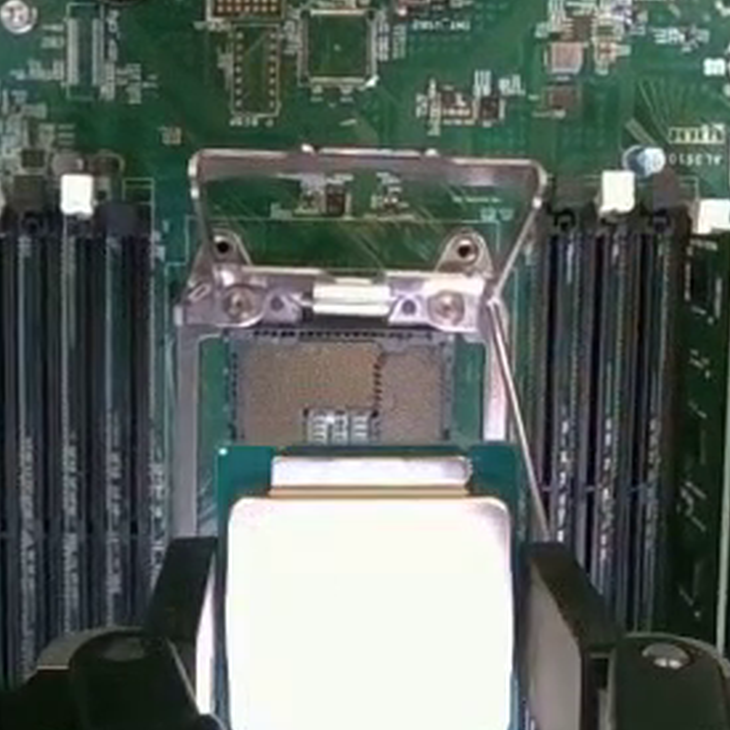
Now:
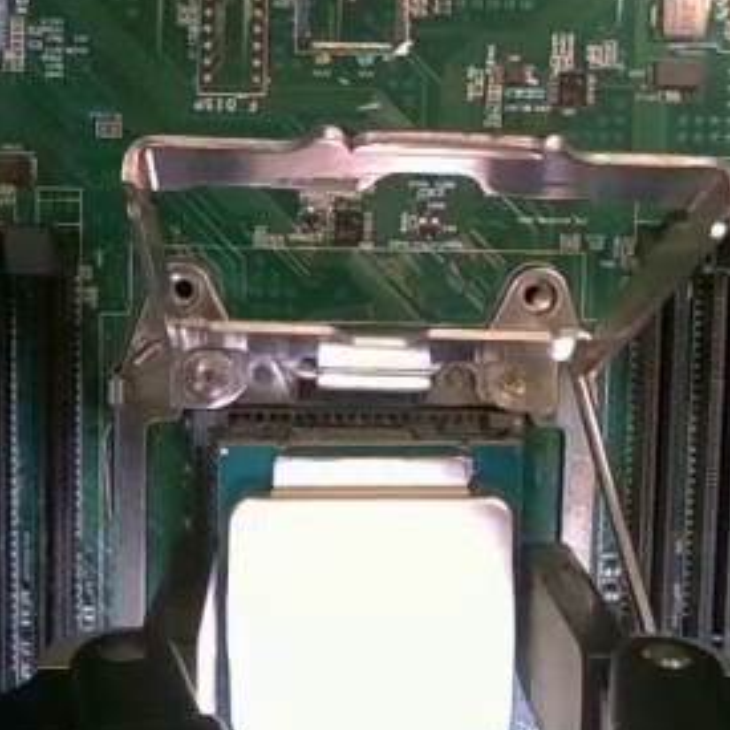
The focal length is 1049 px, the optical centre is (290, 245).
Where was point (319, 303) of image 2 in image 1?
[315, 255]
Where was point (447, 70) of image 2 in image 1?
[402, 96]
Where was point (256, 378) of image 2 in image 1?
[272, 306]
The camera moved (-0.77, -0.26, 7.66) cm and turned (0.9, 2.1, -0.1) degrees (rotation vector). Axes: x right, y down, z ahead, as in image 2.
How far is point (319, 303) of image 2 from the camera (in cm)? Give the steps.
Match in image 1: (315, 255)
Lens distortion: small
Corrected for the turn = (315, 255) rotated by (-0.9, -2.1, 0.1) degrees = (277, 271)
Disparity in x = 277 - 319 = -42 px
Pixels from centre = 277 - 290 = -13 px
Depth = (focal length * move right - pixels from centre * move ahead) / disparity = (1049 * (-0.77) - (-13) * 7.66) / (-42) = (-807.73 - (-99.58)) / (-42) = -708.15 / (-42) = 16.9 cm
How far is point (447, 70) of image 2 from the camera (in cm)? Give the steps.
Match in image 1: (402, 96)
Lens distortion: small
Corrected for the turn = (402, 96) rotated by (-0.9, -2.1, 0.1) degrees = (363, 113)
Disparity in x = 363 - 447 = -84 px
Pixels from centre = 363 - 290 = 73 px
Depth = (focal length * move right - pixels from centre * move ahead) / disparity = (1049 * (-0.77) - 73 * 7.66) / (-84) = (-807.73 - 559.18) / (-84) = -1366.91 / (-84) = 16.3 cm
